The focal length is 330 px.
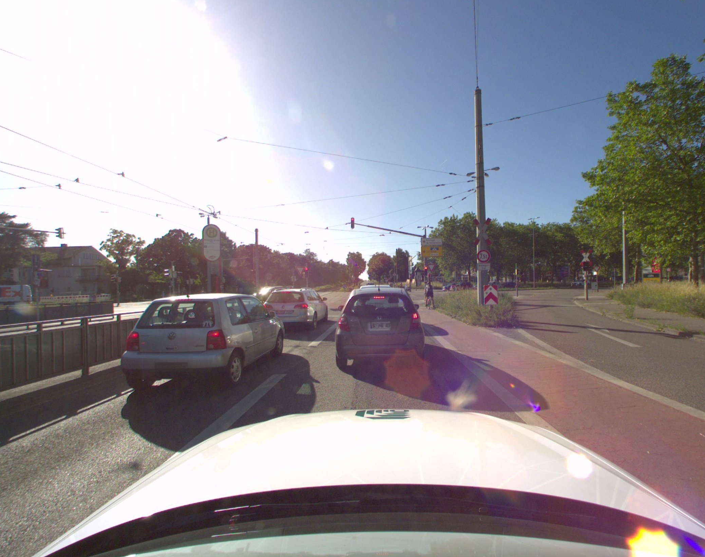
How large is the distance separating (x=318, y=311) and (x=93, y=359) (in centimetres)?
719

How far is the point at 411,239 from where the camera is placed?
97.4 ft

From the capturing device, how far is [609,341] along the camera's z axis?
815 centimetres

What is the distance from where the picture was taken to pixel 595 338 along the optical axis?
8614 mm

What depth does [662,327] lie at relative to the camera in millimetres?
10019

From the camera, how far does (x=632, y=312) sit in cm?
1419

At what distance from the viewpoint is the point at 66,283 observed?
69389 mm

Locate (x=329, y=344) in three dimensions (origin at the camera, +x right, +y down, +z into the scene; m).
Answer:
(-0.55, 1.72, 8.72)

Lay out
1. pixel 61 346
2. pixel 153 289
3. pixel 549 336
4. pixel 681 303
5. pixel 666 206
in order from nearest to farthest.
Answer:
pixel 61 346 → pixel 549 336 → pixel 681 303 → pixel 666 206 → pixel 153 289

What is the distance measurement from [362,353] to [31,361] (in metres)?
4.86

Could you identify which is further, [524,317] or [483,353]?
[524,317]

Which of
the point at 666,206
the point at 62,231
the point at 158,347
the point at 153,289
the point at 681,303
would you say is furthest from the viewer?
the point at 153,289

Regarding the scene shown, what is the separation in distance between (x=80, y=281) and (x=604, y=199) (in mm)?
83898

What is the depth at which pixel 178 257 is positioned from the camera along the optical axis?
67.0 metres

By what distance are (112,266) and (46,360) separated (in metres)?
75.0

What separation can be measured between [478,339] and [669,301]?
40.8ft

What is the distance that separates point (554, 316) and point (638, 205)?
46.2 feet

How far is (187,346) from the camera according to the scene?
16.4ft

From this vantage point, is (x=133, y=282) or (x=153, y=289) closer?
(x=133, y=282)

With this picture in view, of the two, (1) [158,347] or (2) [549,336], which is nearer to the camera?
(1) [158,347]

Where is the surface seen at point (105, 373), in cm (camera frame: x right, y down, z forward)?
(-420, 161, 598)

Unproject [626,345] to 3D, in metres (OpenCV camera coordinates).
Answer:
(6.87, 1.65, 7.65)

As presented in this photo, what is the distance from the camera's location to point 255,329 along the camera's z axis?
604cm
